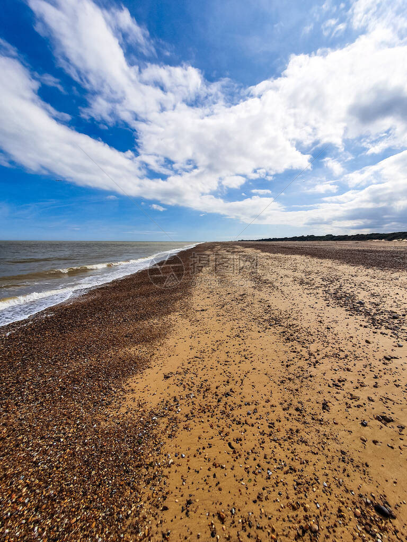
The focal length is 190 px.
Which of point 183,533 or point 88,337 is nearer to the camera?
point 183,533

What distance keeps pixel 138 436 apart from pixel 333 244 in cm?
5123

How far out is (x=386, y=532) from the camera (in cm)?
205

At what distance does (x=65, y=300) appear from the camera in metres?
11.2

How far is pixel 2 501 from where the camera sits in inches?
93.5

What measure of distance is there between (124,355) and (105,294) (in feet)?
24.6

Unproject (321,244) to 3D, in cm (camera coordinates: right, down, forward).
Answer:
(2762, -614, 4528)

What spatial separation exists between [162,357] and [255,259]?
19.9 meters

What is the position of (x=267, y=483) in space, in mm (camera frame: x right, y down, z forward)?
(854, 2844, 2584)

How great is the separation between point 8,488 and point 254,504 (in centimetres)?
318

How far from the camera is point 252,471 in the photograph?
2732 millimetres

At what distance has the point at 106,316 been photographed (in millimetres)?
8609

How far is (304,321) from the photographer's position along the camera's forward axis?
269 inches

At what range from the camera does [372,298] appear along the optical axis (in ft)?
26.7

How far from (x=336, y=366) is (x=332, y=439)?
1.97m

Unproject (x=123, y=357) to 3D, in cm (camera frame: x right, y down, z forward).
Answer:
(-234, 251, 564)

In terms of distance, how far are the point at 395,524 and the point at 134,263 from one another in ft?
97.2

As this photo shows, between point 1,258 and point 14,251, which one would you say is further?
point 14,251

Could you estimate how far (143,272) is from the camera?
773 inches

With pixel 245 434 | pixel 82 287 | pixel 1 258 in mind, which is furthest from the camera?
pixel 1 258

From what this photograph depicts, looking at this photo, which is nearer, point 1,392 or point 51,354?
point 1,392

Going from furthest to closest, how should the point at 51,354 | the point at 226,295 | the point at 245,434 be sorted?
the point at 226,295 → the point at 51,354 → the point at 245,434

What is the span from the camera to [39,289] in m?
13.9
